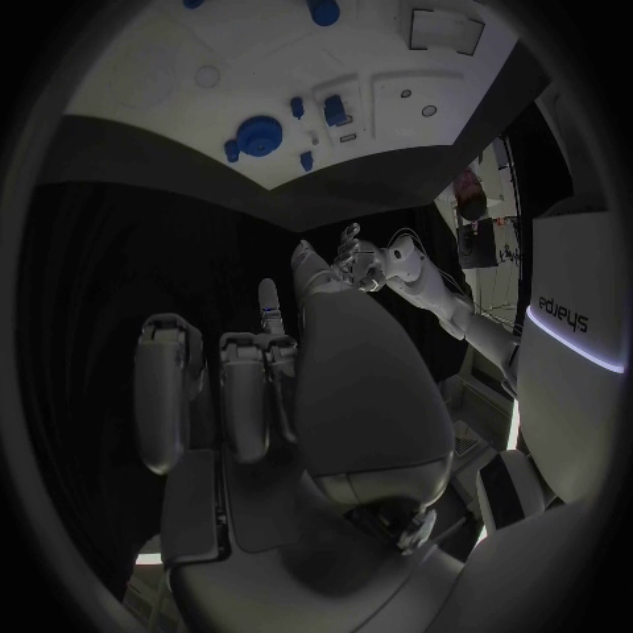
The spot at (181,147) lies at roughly 15.5 centimeters from the camera.
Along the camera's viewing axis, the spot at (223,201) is 35.0 centimeters out.
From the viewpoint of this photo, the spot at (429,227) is 108.2 centimeters away.
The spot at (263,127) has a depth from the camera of 16.3 centimeters.
